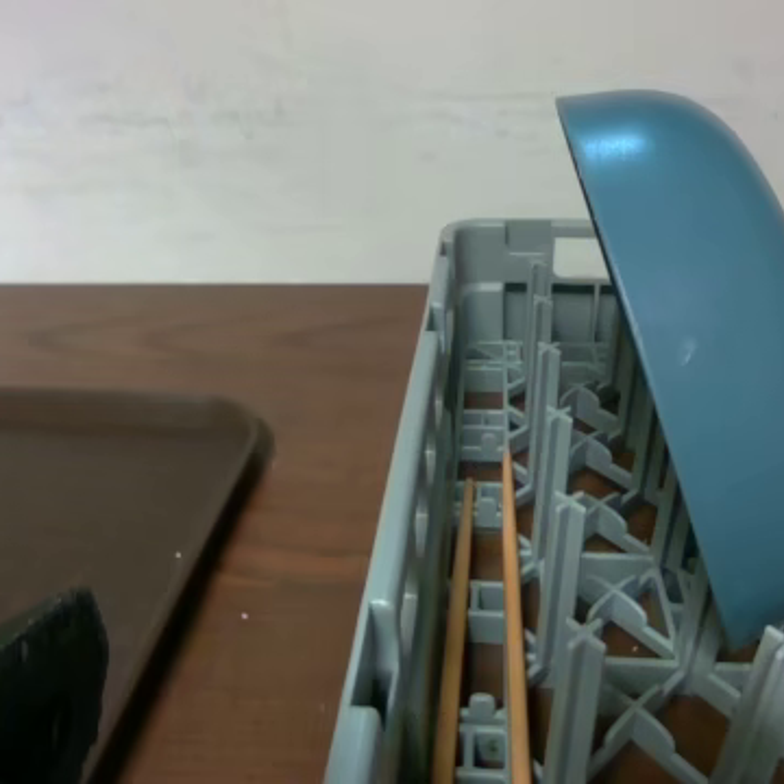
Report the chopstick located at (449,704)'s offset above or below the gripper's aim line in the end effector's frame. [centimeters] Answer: 13.4 cm down
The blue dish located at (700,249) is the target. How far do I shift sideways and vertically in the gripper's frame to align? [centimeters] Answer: 6.4 cm right / 3.0 cm up
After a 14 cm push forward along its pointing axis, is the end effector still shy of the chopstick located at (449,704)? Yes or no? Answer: no
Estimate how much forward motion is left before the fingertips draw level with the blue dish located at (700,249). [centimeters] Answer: about 10.2 cm
